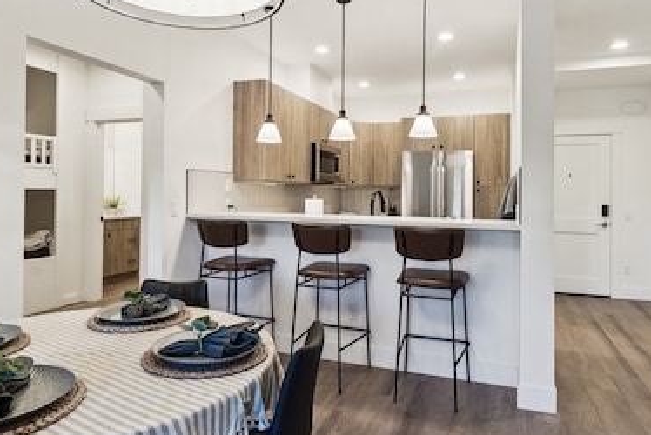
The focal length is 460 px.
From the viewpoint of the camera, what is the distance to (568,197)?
18.4 feet

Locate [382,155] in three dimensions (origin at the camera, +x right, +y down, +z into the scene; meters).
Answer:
(0.79, -0.87, 6.26)

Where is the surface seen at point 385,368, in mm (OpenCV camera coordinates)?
(443, 1076, 3394)

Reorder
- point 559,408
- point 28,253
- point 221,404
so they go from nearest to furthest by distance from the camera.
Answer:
point 221,404 → point 559,408 → point 28,253

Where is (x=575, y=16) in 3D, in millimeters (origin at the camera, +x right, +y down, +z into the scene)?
(2063, -1663, 3603)

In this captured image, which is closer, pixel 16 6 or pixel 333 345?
pixel 16 6

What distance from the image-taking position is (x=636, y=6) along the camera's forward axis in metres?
3.37

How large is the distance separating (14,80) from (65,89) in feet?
9.11

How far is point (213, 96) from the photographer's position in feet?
13.3

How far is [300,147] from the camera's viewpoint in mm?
4899

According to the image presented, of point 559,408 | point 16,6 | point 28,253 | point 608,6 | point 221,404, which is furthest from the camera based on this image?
point 28,253

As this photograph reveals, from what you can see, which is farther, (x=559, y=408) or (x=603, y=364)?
(x=603, y=364)

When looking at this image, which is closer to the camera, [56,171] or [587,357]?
[587,357]

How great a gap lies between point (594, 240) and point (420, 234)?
12.7 feet

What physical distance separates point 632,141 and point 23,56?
19.7ft

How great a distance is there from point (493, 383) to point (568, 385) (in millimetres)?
492

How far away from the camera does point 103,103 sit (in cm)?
498

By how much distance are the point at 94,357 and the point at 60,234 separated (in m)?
3.97

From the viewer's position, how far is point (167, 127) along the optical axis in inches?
139

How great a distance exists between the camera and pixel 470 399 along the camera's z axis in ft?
9.54

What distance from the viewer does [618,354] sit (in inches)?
144

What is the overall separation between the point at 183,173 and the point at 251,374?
272 cm

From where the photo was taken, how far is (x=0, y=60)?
7.56ft
